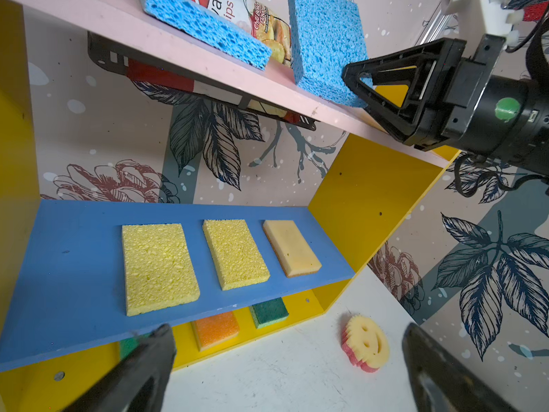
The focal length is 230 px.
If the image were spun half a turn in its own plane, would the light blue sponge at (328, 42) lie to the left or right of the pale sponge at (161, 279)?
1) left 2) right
1
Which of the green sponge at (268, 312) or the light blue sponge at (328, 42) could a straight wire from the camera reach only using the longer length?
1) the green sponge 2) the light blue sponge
1
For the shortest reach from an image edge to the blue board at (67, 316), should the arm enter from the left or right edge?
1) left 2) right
1
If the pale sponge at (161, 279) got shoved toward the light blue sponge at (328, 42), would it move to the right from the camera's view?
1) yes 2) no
1
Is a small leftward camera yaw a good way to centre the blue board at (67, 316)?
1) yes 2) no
1
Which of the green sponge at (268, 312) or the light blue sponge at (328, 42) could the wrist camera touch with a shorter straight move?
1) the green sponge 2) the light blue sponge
2
